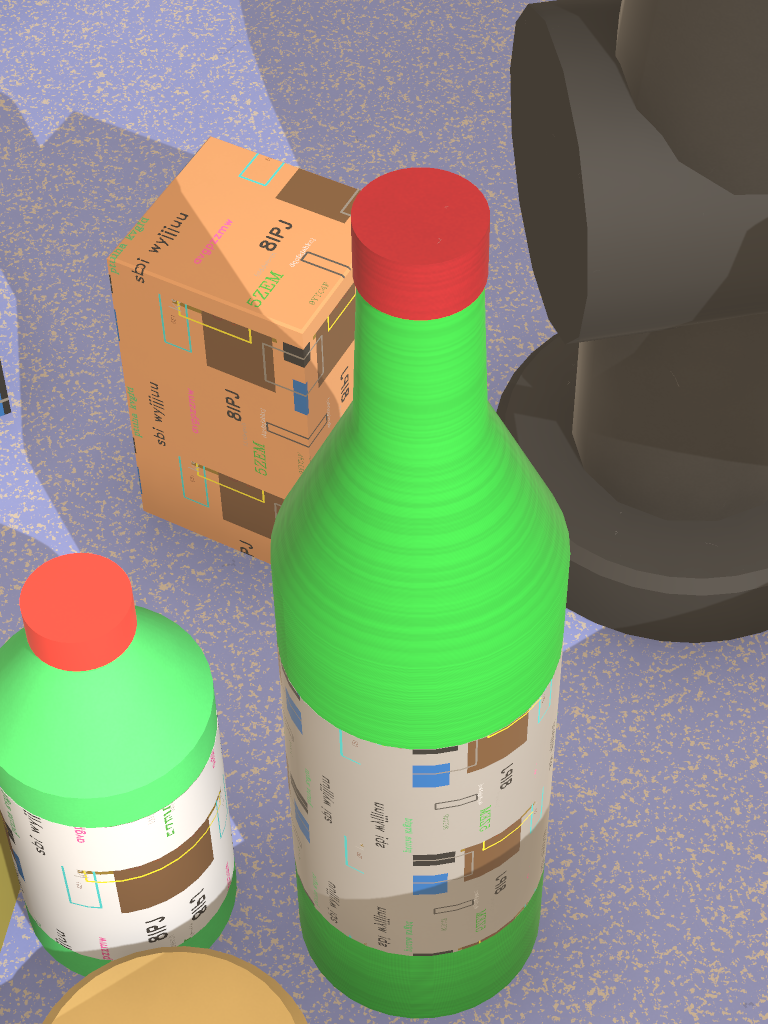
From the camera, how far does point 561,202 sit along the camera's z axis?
2.247 ft

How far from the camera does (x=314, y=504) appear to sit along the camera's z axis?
563 mm

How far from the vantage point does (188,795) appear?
65.5 cm

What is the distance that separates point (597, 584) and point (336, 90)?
297 millimetres

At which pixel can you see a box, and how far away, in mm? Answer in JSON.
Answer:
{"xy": [235, 338], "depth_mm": 732}

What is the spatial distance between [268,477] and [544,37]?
0.609 ft

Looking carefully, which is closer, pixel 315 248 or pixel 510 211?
pixel 315 248

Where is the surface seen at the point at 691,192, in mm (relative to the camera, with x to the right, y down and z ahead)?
(87, -90, 657)

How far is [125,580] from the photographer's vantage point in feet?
2.04

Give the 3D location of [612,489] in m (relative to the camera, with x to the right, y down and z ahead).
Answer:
(0.078, -0.008, 0.789)

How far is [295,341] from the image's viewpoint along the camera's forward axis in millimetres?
718

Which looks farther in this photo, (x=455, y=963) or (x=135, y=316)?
(x=135, y=316)

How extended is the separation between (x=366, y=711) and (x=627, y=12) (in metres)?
0.21

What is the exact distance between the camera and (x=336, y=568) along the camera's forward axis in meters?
0.56

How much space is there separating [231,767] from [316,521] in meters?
0.22

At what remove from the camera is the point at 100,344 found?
2.909 feet

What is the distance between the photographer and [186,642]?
25.91 inches

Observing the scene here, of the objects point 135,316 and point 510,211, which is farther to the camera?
point 510,211
